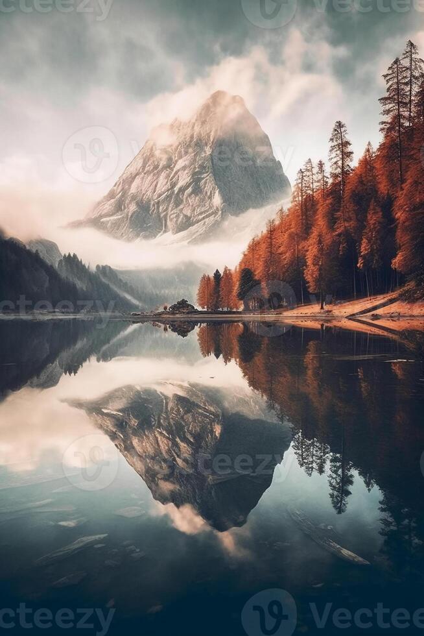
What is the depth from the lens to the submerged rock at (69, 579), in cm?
310.2
